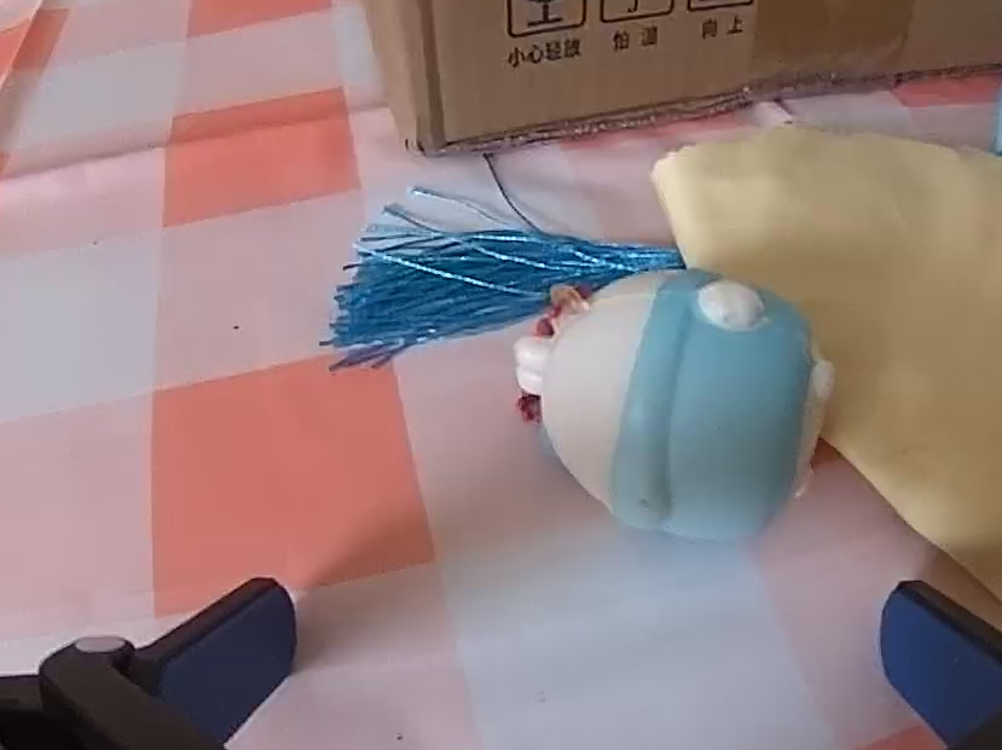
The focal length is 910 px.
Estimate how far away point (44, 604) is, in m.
0.145
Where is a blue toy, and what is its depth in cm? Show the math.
Pixel: (679, 405)
Opposite edges: (624, 524), (703, 271)
Span in pixels = sqrt((703 - 624)^2 + (524 - 271)^2) = 265 px
Actual span: about 4.2 cm
Distance from the camera = focal length * actual span / span in pixels = 910 * 4.2 / 265 = 14.4 cm
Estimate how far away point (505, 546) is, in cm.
16.0
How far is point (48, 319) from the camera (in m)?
0.191
